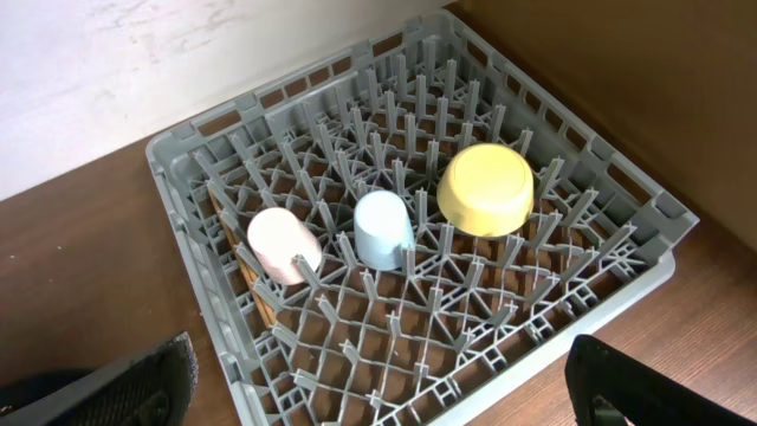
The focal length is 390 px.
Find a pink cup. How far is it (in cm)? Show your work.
Position in the image: (279, 237)
Opposite edges: (261, 264), (303, 226)
Span in pixels = sqrt((303 - 261)**2 + (264 - 226)**2) = 57 px
True span ~ 6.3 cm
Distance from the camera = focal length * true span / span in pixels = 390 * 6.3 / 57 = 43.1 cm
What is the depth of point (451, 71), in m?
0.609
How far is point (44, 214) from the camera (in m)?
0.601
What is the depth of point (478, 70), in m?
0.586
